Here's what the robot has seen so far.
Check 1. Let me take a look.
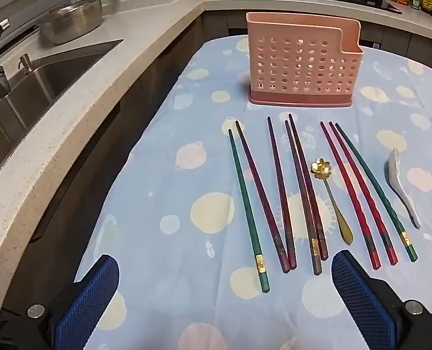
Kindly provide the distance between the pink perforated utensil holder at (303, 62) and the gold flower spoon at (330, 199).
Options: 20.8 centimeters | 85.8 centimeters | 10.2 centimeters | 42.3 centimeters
20.8 centimeters
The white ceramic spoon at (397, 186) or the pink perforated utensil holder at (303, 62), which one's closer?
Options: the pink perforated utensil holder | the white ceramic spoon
the white ceramic spoon
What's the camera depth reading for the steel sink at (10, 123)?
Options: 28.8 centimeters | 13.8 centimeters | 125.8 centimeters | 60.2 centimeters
60.2 centimeters
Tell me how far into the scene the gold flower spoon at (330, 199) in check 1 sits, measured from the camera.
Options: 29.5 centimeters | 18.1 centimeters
29.5 centimeters
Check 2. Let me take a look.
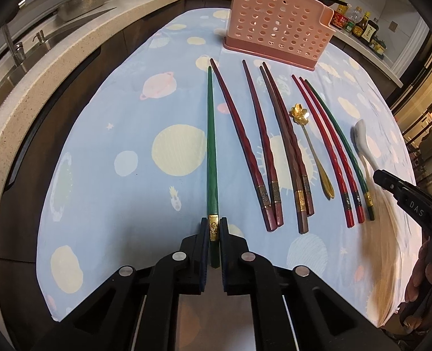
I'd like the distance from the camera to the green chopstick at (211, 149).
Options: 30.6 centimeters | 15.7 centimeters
15.7 centimeters
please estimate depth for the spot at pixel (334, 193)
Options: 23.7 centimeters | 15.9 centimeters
15.9 centimeters
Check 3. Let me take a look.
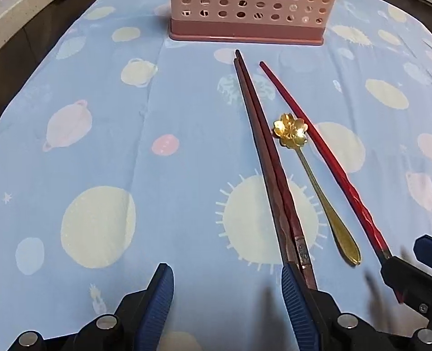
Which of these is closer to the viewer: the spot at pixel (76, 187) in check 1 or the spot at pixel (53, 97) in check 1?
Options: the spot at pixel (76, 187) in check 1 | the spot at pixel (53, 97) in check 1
the spot at pixel (76, 187) in check 1
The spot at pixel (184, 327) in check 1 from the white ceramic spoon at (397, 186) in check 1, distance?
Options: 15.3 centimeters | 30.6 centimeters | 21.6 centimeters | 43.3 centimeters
30.6 centimeters
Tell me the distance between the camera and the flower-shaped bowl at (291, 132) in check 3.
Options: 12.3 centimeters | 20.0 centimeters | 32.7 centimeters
20.0 centimeters
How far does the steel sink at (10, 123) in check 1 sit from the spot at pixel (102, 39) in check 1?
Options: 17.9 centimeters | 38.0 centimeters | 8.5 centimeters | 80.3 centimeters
38.0 centimeters
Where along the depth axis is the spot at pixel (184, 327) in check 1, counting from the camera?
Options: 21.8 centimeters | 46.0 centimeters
21.8 centimeters
